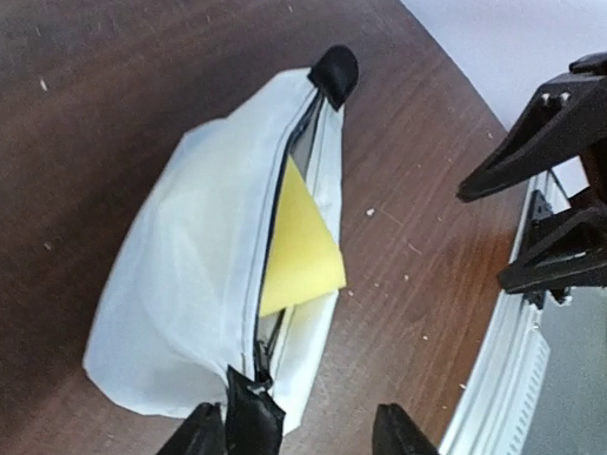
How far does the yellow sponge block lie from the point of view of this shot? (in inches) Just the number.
6.7
